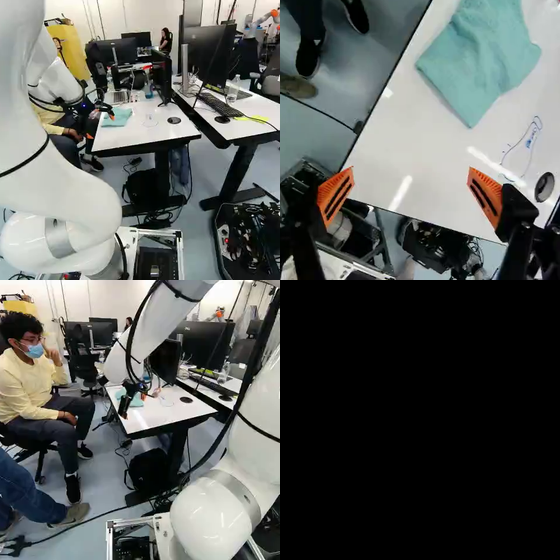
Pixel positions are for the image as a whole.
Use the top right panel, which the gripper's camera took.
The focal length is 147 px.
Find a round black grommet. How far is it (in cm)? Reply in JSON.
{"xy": [544, 186], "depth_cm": 39.1}
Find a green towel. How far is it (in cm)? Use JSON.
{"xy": [482, 50], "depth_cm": 23.6}
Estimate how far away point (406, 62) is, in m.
0.227
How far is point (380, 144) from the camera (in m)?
0.230
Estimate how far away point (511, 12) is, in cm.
26.0
